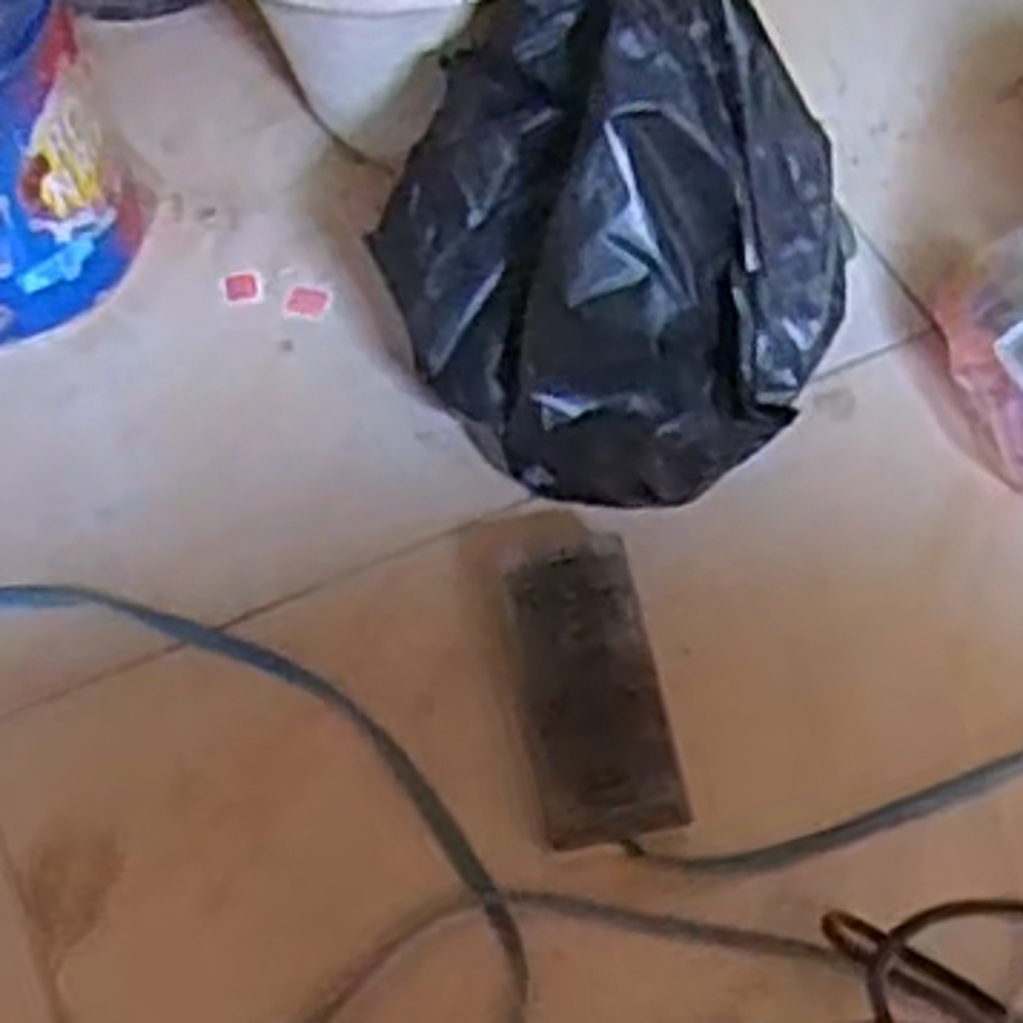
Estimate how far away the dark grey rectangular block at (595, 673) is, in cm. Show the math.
Edges: (552, 546), (622, 843)
True span: about 12.9 cm
Span in pixels = sqrt((622 - 552)^2 + (843 - 546)^2) = 305 px
Focal length: about 1670 px
Depth = focal length * true span / span in pixels = 1670 * 12.9 / 305 = 70.6 cm
